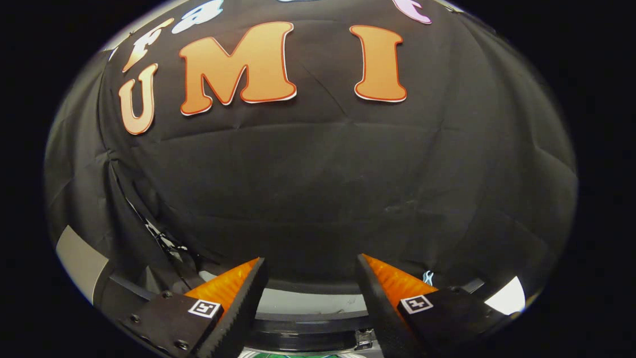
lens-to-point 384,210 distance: 63.5 cm
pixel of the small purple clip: no small purple clip in this image
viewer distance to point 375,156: 54.2 cm
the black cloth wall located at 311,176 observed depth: 57.6 cm
